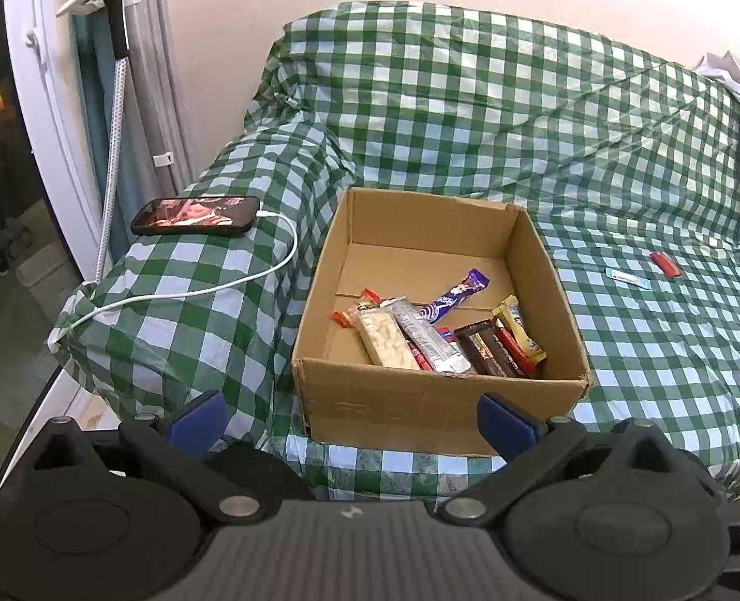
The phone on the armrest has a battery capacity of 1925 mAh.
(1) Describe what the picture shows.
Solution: An open cardboard box holding several wrapped snack bars sits on a seat covered with green and white checked cloth, with a phone plugged into a white cable on the armrest and black gripper arms in the foreground.
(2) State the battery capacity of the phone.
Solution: 1925 mAh
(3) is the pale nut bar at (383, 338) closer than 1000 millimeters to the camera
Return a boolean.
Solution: True
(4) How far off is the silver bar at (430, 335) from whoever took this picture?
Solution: About 468 millimeters
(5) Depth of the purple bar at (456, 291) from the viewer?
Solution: About 500 millimeters
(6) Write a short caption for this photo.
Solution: Snack bars in a cardboard box
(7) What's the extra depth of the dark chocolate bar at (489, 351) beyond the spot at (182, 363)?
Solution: About 144 millimeters
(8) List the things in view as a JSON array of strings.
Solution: ["cardboard box", "wrapped snack bars", "phone", "white cable", "checked cloth", "small red packet", "small light blue and white item", "black gripper arms with blue pads"]
